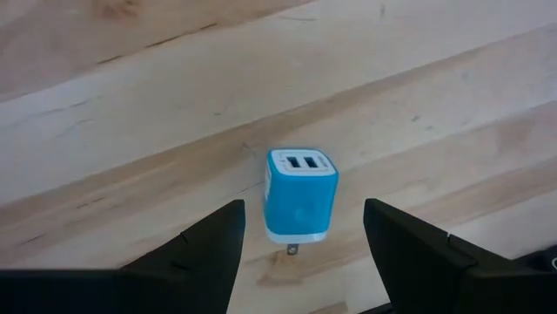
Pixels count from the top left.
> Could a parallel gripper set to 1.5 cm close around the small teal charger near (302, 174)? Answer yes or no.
no
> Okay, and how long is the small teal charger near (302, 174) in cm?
4.7
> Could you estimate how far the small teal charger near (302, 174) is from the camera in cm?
12.0
